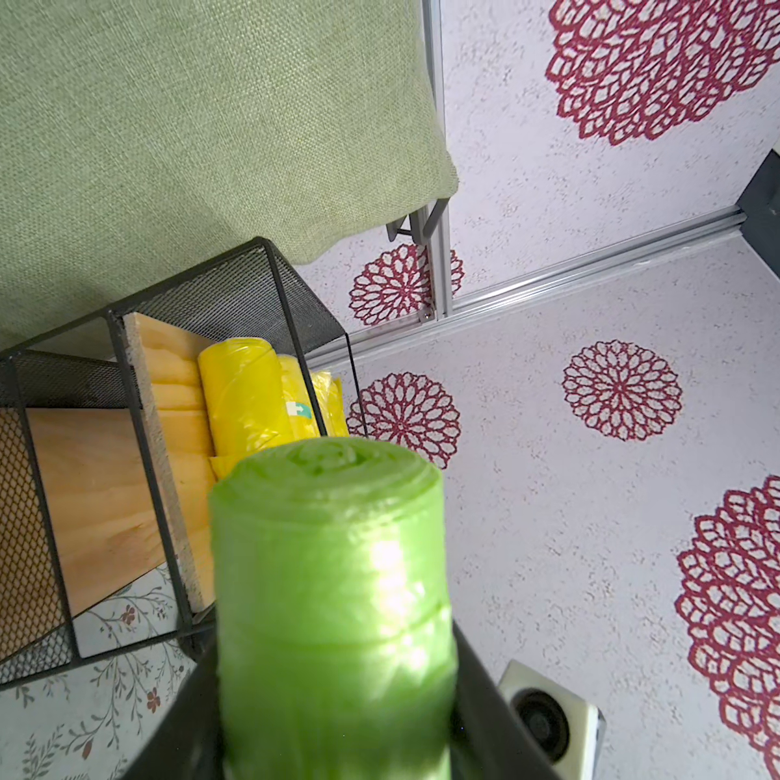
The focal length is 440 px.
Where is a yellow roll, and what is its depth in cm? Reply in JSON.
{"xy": [238, 366], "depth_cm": 26.8}
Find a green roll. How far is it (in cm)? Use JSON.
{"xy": [338, 654], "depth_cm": 6.3}
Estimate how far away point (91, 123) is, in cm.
20.3
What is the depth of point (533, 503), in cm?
68.0
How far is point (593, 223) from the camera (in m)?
0.726
